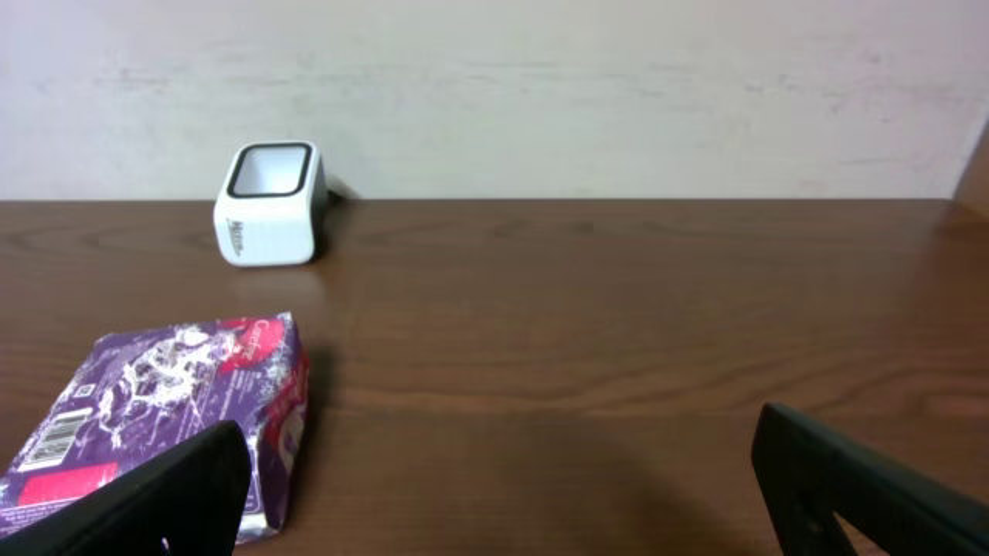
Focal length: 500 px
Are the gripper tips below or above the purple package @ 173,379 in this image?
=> below
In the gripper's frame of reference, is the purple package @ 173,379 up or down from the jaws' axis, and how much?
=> 9.2 centimetres down
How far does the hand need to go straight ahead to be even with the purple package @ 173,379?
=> approximately 14.9 centimetres
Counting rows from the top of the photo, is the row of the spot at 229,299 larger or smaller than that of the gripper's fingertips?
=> smaller
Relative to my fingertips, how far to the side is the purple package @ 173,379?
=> 17.2 centimetres left
